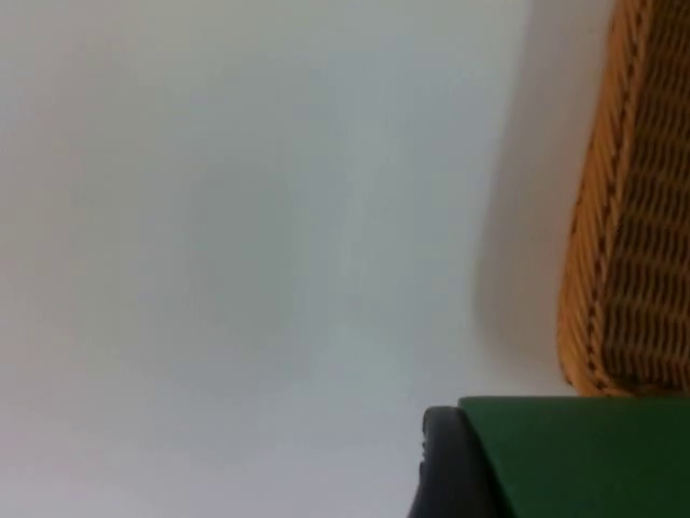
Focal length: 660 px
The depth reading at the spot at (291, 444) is 0.305 metres.
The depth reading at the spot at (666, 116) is 0.364 metres.
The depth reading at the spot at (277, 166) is 0.329 metres.
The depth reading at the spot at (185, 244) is 0.313 metres.
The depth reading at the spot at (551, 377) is 0.335 metres.
